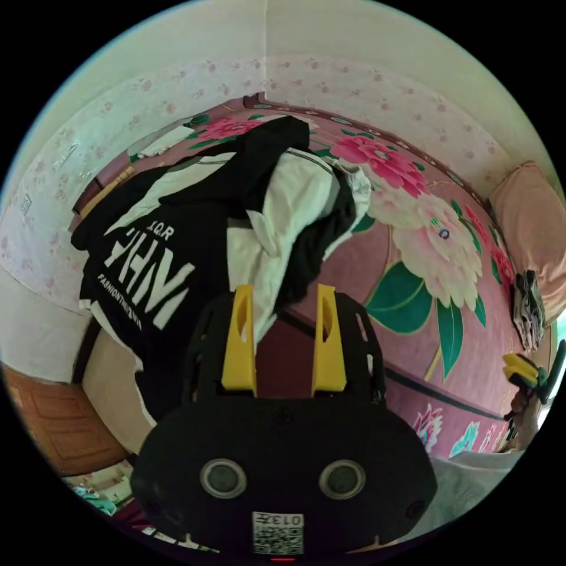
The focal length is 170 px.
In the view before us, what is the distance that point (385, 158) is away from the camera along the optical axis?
59.8 cm

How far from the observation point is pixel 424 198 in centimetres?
47.9

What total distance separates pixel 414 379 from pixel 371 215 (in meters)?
0.405

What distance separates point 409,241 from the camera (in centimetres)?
36.7

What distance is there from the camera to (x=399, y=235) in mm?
371

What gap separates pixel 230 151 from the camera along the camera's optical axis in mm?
389

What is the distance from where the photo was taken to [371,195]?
43.0 cm

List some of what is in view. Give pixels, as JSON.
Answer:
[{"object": "wooden panel", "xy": [53, 418]}, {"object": "black hoodie", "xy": [176, 236]}, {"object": "peach pillow", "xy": [530, 229]}]

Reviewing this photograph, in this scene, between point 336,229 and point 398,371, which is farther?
point 336,229

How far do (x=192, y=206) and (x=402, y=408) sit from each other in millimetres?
583

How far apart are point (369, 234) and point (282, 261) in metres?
0.249

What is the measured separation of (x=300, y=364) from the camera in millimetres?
236

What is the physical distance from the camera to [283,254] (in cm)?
25.4

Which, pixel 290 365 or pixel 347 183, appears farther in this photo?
pixel 347 183

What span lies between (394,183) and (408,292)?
18.75 inches

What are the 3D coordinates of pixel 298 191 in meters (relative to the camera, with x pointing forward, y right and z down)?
(0.279, 0.024, -0.179)

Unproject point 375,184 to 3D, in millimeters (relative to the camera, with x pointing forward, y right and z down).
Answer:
(461, 312, -361)

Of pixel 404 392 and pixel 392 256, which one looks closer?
pixel 404 392
